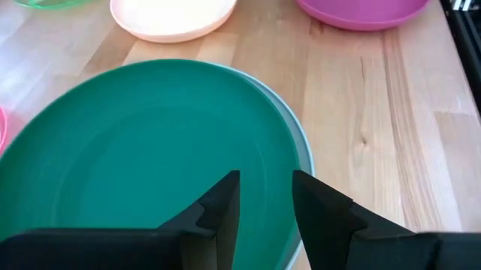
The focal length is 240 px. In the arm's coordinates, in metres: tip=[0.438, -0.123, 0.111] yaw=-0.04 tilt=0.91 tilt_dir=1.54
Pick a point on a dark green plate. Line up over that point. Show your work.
Dark green plate: pixel (131, 145)
Spot straight below the gripper: (256, 228)
Gap right in the picture ≈ -0.125 m
Gap up in the picture ≈ 0.082 m
Picture right, in the arm's axes = (cos(yaw), sin(yaw)) = (cos(-0.04), sin(-0.04)) = (0.999, -0.040)
Picture up, in the arm's axes = (-sin(yaw), cos(yaw)) = (0.040, 0.999)
Move = gap right · picture right + gap up · picture up = -0.125 · (0.999, -0.040) + 0.082 · (0.040, 0.999) = (-0.122, 0.087) m
New position = tip + move = (0.438, -0.123) + (-0.122, 0.087) = (0.316, -0.036) m
Distance to move = √((-0.122)² + 0.087²) = 0.150 m
Lined up before the move (within 0.02 m)? 0.150 ≥ 0.02, so no
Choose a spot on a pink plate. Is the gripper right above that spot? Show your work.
Pink plate: pixel (359, 15)
Spot straight below the gripper: (256, 228)
Gap right in the picture ≈ 0.157 m
Gap up in the picture ≈ 0.290 m
Picture right, in the arm's axes = (cos(yaw), sin(yaw)) = (cos(-0.04), sin(-0.04)) = (0.999, -0.040)
Picture up, in the arm's axes = (-sin(yaw), cos(yaw)) = (0.040, 0.999)
Move = gap right · picture right + gap up · picture up = 0.157 · (0.999, -0.040) + 0.290 · (0.040, 0.999) = (0.168, 0.283) m
New position = tip + move = (0.438, -0.123) + (0.168, 0.283) = (0.606, 0.160) m
Distance to move = √(0.168² + 0.283²) = 0.329 m
Lined up (within 0.02 m)? 0.329 ≥ 0.02, so no
